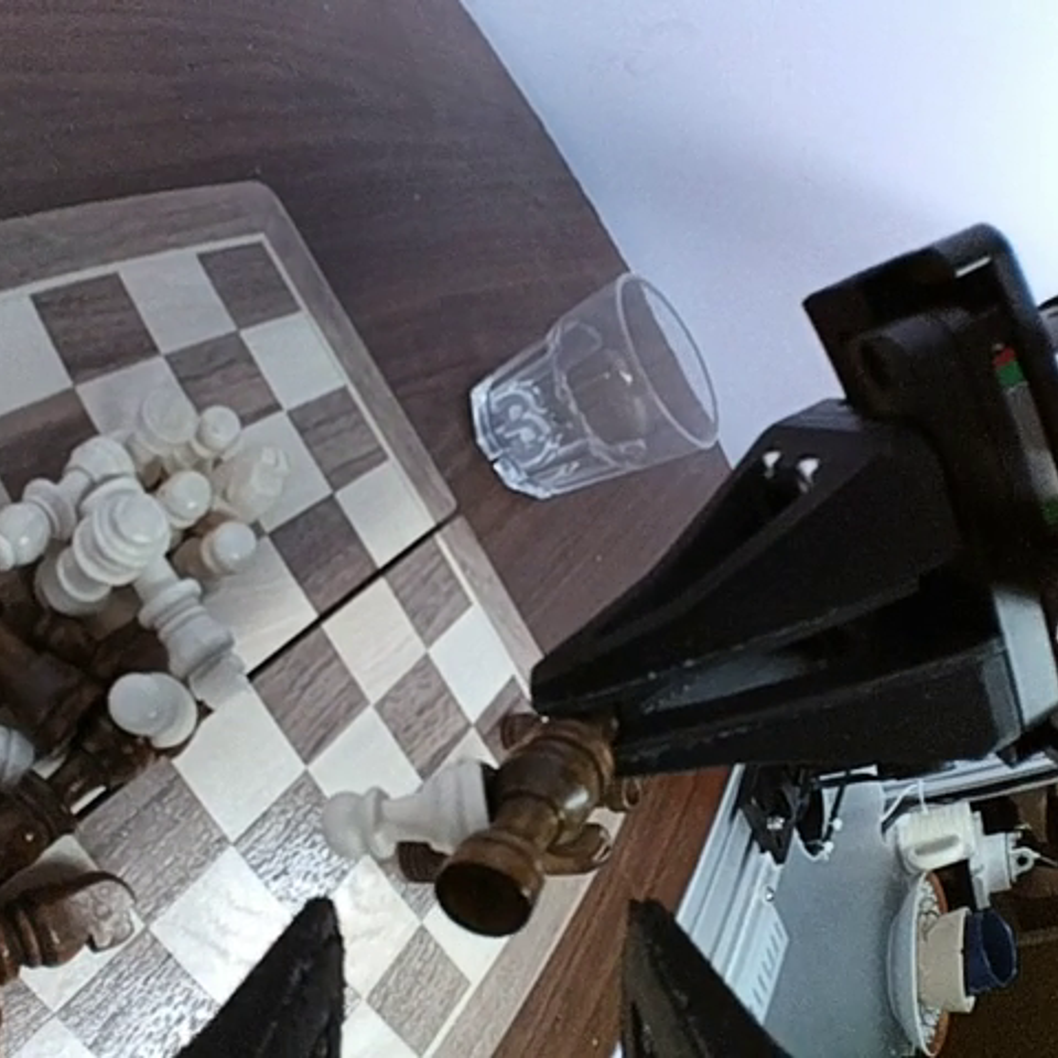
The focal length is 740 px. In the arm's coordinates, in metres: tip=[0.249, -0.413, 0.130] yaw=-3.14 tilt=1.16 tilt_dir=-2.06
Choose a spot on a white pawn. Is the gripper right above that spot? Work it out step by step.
White pawn: pixel (378, 821)
Where the gripper would land: (487, 936)
Gap right in the picture ≈ -0.003 m
Gap up in the picture ≈ 0.018 m
Picture right, in the arm's axes = (cos(yaw), sin(yaw)) = (cos(-3.14), sin(-3.14)) = (-1.000, -0.002)
Picture up, in the arm's axes = (-sin(yaw), cos(yaw)) = (0.002, -1.000)
Move = gap right × picture right + gap up × picture up = -0.003 × (-1.000, -0.002) + 0.018 × (0.002, -1.000) = (0.003, -0.018) m
Target = tip + move = (0.249, -0.413) + (0.003, -0.018) = (0.252, -0.431) m
Distance to move = √(0.003² + (-0.018)²) = 0.018 m
Lined up (within 0.02 m)? 0.018 < 0.02, so yes
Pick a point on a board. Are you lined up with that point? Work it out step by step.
Board: pixel (25, 336)
Where the gripper would land: (487, 936)
Gap right in the picture ≈ -0.078 m
Gap up in the picture ≈ 0.127 m
Picture right, in the arm's axes = (cos(yaw), sin(yaw)) = (cos(-3.14), sin(-3.14)) = (-1.000, -0.002)
Picture up, in the arm's axes = (-sin(yaw), cos(yaw)) = (0.002, -1.000)
Move = gap right × picture right + gap up × picture up = -0.078 × (-1.000, -0.002) + 0.127 × (0.002, -1.000) = (0.078, -0.127) m
Target = tip + move = (0.249, -0.413) + (0.078, -0.127) = (0.327, -0.540) m
Distance to move = √(0.078² + (-0.127)²) = 0.149 m
Lined up (within 0.02 m)? 0.149 ≥ 0.02, so no
